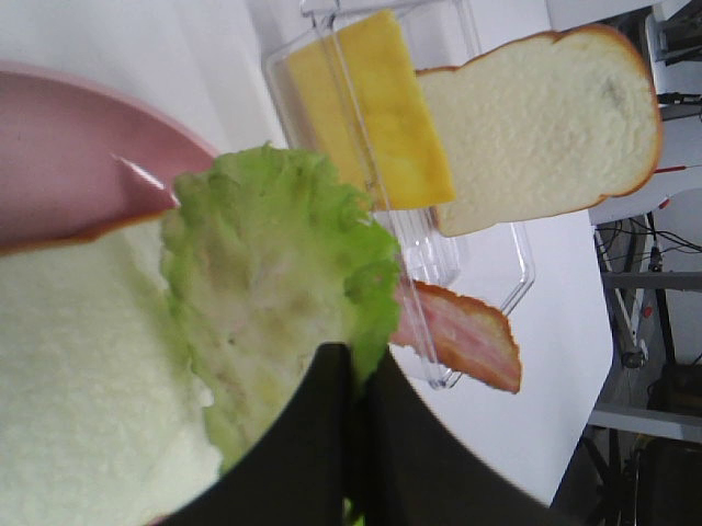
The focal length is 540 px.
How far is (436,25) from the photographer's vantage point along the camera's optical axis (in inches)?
13.33

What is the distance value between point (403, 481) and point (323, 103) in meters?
0.203

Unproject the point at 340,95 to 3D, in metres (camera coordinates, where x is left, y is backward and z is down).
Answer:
(0.004, -0.237, -0.063)

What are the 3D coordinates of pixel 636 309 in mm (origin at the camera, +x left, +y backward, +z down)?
(-1620, -3078, 396)

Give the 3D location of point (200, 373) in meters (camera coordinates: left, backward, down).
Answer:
(0.050, -0.182, 0.045)

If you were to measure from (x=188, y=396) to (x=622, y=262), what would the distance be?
9.891 ft

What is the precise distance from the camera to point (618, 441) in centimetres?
237.9

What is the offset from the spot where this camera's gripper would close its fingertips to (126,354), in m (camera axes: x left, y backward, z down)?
(0.071, -0.053, 0.005)

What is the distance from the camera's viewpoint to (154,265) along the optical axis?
0.599 feet

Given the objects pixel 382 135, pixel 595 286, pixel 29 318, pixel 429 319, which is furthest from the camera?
pixel 595 286

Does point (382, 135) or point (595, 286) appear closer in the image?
point (382, 135)

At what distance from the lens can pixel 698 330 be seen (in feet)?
10.612

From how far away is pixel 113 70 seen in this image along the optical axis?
207mm

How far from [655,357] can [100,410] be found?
3734mm

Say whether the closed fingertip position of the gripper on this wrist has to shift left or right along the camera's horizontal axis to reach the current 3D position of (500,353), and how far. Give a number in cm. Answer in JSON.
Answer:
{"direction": "right", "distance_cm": 6.4}

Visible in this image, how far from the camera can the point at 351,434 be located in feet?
0.327

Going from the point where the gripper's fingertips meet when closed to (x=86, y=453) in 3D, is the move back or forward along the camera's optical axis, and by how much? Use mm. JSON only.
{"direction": "forward", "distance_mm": 42}

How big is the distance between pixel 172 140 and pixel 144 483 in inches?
4.51

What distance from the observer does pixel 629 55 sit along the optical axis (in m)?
0.281

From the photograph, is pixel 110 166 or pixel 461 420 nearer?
pixel 110 166

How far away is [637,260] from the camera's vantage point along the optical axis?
2945mm

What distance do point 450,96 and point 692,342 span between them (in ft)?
11.895

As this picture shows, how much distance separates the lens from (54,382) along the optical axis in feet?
0.514

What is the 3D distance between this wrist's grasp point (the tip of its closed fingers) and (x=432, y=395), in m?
0.253

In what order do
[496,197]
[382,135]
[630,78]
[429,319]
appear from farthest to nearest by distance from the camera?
[496,197] → [630,78] → [429,319] → [382,135]

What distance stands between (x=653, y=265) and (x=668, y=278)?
2.895ft

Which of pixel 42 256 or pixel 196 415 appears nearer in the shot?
pixel 42 256
